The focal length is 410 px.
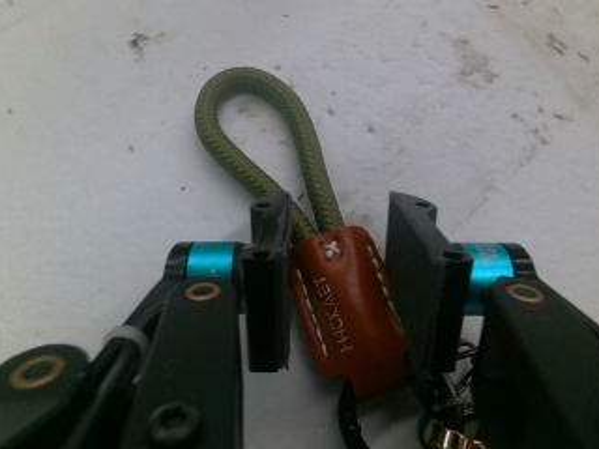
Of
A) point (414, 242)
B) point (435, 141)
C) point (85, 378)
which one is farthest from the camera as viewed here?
point (435, 141)

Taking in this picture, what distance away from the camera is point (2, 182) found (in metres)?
0.123

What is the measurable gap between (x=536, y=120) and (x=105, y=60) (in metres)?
0.145

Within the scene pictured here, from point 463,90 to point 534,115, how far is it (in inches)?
0.92

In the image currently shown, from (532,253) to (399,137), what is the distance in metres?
0.050

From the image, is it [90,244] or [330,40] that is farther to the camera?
[330,40]

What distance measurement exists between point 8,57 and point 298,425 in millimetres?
156

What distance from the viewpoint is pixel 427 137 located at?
0.125 meters

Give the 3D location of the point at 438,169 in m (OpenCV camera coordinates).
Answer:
(0.042, -0.016, 0.120)

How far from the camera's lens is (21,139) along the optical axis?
0.129 m

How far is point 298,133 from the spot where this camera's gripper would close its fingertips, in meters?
0.037

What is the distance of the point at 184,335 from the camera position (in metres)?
0.062

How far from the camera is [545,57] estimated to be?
5.35 inches

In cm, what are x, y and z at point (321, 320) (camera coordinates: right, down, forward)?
(0.5, 2.1, 8.9)

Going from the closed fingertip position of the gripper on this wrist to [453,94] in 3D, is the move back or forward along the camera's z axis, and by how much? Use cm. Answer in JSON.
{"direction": "forward", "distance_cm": 1.8}

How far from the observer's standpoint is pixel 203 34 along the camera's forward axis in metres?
0.144

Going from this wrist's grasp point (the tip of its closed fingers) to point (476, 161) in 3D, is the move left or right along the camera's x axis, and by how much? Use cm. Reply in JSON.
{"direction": "right", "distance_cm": 4.2}

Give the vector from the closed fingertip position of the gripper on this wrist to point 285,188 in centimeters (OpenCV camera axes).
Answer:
(-1.5, -1.7, 0.8)

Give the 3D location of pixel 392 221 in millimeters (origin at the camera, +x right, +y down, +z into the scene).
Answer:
(21, -1, 93)

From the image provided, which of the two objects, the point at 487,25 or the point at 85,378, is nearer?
the point at 85,378

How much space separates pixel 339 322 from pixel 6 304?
0.090 metres

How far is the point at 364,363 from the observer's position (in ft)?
0.281

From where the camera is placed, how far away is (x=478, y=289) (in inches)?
3.04

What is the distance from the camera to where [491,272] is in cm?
7.8

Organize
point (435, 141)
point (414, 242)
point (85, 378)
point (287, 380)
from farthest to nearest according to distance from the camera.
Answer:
point (435, 141) → point (287, 380) → point (414, 242) → point (85, 378)

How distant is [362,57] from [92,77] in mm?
92

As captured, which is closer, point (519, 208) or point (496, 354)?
point (496, 354)
